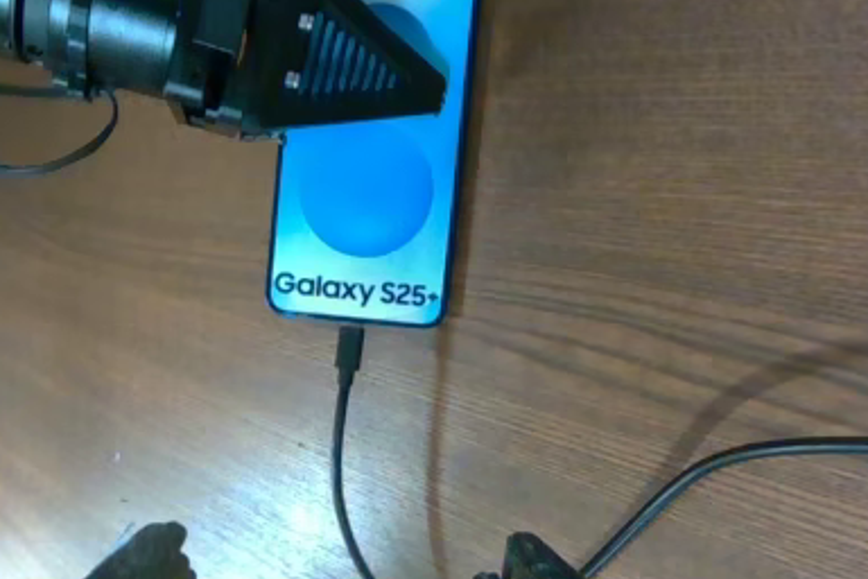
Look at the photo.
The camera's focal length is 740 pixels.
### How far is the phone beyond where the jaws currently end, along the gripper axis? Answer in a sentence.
The approach depth from the fingertips to the phone is about 8.5 inches.

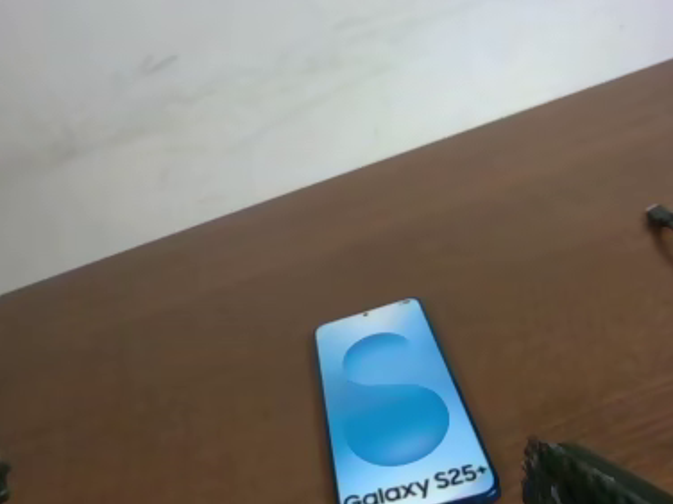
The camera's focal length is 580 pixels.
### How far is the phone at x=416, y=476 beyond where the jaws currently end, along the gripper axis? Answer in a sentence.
The approach depth from the fingertips to the phone is about 5.4 inches.

